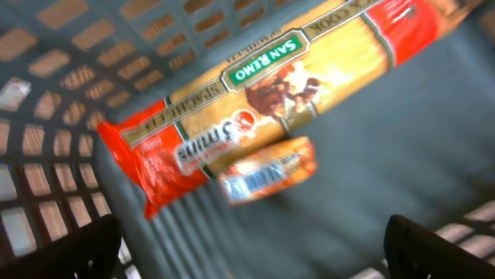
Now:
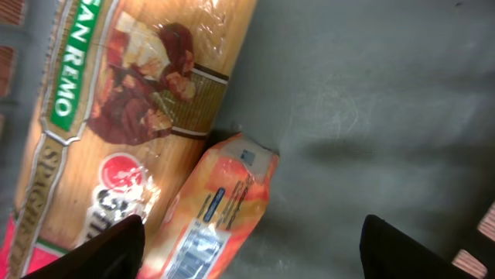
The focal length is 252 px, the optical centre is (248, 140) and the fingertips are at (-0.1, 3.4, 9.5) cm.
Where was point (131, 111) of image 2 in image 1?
[271, 99]
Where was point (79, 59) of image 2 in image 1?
[265, 63]
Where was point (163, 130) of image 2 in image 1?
[277, 117]
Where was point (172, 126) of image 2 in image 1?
[282, 118]
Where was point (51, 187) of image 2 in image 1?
[203, 103]
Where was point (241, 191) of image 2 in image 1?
[304, 161]
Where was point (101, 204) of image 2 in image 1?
[224, 127]
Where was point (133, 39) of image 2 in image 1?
[295, 72]
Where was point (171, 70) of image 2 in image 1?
[300, 95]
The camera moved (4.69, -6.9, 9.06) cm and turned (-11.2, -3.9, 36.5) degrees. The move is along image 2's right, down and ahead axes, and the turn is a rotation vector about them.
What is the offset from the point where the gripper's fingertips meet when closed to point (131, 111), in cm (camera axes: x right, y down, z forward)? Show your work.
Same point in image 1: (271, 99)
Lens distortion: small
Without the rotation = (271, 99) rotated by (11.2, 3.9, -36.5) degrees = (242, 37)
Parallax in x = 242 - 131 = 111 px
Pixels from centre = 242 - 248 = -6 px
Depth = (focal length × move right - pixels from centre × move ahead) / parallax = (252 × 4.69 - (-6) × 9.06) / 111 = (1181.88 - (-54.36)) / 111 = 1236.24 / 111 = 11.1 cm
Right of the camera = (x - centre x) × depth / focal length = (131 - 248) × 11.1 / 252 = -5.2 cm
Down from the camera = (y - centre y) × depth / focal length = (111 - 140) × 11.1 / 252 = -1.3 cm
Offset = (right, down, depth) - fingertips = (-5.2, -1.3, 11.1) - (-0.1, 3.4, 9.5) = (-5.1, -4.7, 1.6) cm
Between the fingers? no
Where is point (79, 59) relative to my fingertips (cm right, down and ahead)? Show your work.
Same point in image 1: (265, 63)
Lens distortion: small
Without the rotation = (265, 63) rotated by (11.2, 3.9, -36.5) degrees = (214, 8)
Parallax in x = 214 - 79 = 135 px
Pixels from centre = 214 - 248 = -34 px
Depth = (focal length × move right - pixels from centre × move ahead) / parallax = (252 × 4.69 - (-34) × 9.06) / 135 = (1181.88 - (-308.04)) / 135 = 1489.92 / 135 = 11.0 cm
Right of the camera = (x - centre x) × depth / focal length = (79 - 248) × 11.0 / 252 = -7.4 cm
Down from the camera = (y - centre y) × depth / focal length = (59 - 140) × 11.0 / 252 = -3.5 cm
Offset = (right, down, depth) - fingertips = (-7.4, -3.5, 11.0) - (-0.1, 3.4, 9.5) = (-7.3, -6.9, 1.5) cm
Between the fingers? no
